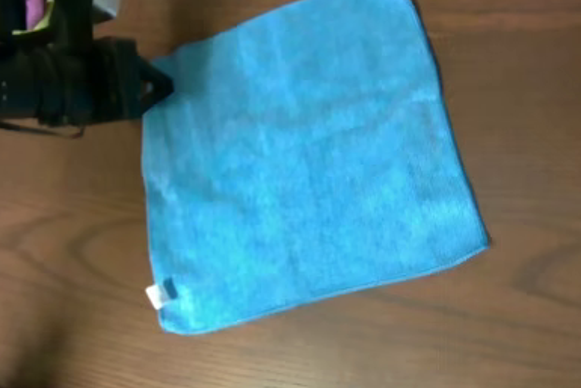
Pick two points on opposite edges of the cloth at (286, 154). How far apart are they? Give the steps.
True span ≈ 30.0 cm
Opposite edges: (147, 191), (446, 112)
Span in the image = √((446 - 147)² + (191 - 112)²) = 309 px
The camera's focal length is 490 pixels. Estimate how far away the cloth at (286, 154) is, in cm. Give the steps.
Depth = focal length · true span / span in the image = 490 · 30.0 / 309 = 47.6 cm
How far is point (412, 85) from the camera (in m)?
0.430
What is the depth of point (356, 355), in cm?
40.8
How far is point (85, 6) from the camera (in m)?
0.403
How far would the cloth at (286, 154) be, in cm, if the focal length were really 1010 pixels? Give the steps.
Depth = focal length · true span / span in the image = 1010 · 30.0 / 309 = 98.1 cm
